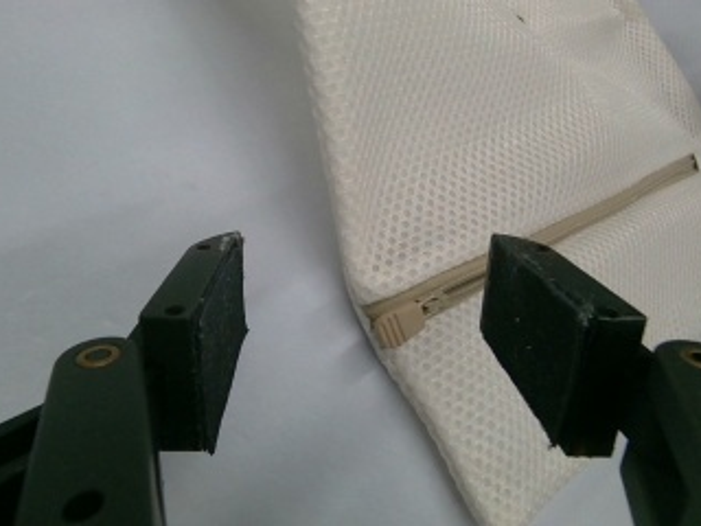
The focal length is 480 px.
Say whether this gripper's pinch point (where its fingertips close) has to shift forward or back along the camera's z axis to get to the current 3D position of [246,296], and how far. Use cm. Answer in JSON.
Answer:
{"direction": "forward", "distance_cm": 3.1}

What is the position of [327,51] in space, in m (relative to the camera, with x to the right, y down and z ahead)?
(-0.008, -0.068, 0.153)

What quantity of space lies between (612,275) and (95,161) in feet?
0.693

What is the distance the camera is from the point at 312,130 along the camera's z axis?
0.580 ft

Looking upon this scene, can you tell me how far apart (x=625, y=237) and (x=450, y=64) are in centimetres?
11.8

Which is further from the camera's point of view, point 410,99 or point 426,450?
point 410,99

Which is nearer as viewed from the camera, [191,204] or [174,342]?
[174,342]

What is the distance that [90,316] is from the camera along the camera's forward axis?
12.0 cm

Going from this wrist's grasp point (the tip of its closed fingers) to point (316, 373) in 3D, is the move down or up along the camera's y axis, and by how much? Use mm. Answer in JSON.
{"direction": "down", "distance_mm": 32}

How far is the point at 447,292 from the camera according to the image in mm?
168

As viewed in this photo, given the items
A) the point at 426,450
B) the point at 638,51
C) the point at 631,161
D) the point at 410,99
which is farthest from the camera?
the point at 638,51

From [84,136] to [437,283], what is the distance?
121 millimetres

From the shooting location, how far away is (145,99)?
0.148m

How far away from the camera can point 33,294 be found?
115mm

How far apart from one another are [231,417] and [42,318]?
0.055 meters

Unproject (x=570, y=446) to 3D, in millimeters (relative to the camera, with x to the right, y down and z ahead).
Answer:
(35, 29, 78)

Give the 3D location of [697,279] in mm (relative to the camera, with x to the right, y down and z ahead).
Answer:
(176, 8, 253)

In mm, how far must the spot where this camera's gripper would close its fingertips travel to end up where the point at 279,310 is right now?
45

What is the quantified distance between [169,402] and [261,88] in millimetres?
133

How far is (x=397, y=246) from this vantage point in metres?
0.163

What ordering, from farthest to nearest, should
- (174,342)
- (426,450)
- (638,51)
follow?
(638,51)
(426,450)
(174,342)

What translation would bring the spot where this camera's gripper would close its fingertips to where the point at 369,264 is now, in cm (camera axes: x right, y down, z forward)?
(0.4, -0.2, 4.5)

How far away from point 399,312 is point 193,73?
0.108 metres

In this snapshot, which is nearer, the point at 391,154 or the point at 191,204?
the point at 191,204

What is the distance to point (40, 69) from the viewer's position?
135 mm

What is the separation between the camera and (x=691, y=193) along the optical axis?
0.912ft

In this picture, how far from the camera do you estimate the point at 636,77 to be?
316 mm
